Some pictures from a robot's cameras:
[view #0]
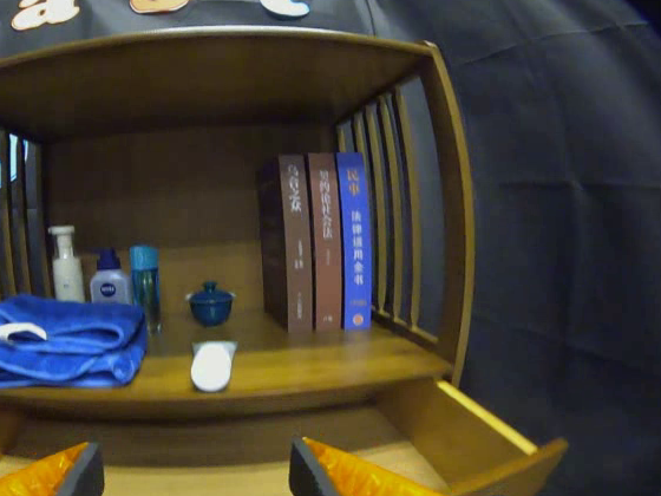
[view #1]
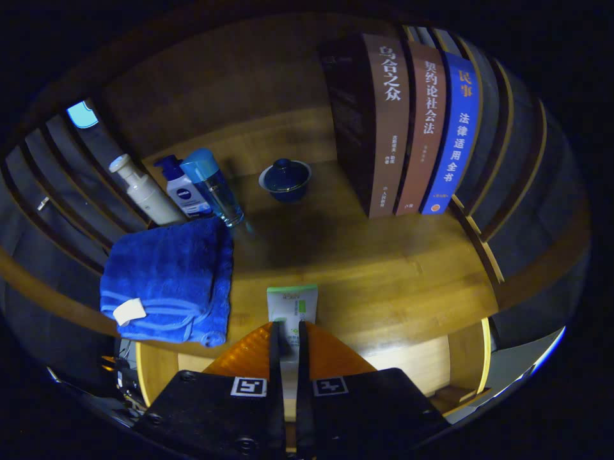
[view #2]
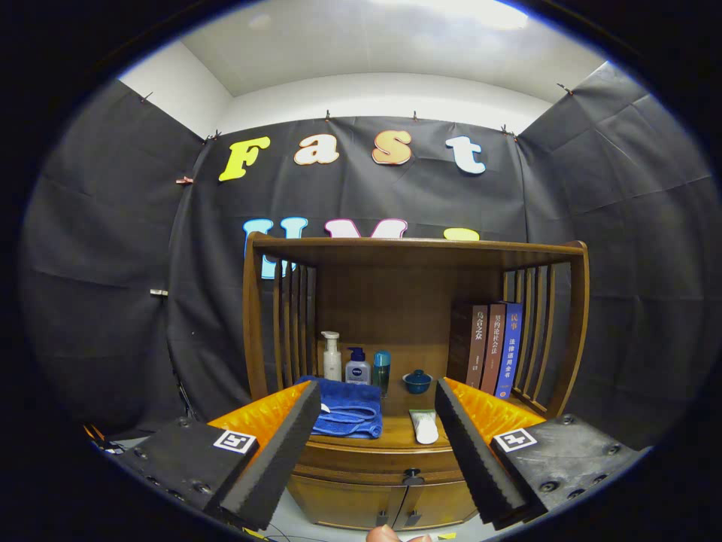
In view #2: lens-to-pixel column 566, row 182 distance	76.1 centimeters
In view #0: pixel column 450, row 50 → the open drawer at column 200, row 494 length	127.0 centimeters
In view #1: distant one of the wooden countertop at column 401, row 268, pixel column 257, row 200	pixel column 257, row 200
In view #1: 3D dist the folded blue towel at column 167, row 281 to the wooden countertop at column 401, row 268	26.0 centimeters
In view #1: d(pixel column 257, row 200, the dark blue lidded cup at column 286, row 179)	7.9 centimeters
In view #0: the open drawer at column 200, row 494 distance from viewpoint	27.0 centimeters
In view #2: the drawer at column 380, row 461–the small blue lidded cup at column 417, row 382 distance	25.8 centimeters
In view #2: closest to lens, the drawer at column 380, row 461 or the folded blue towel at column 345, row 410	the drawer
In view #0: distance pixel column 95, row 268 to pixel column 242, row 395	41.3 centimeters
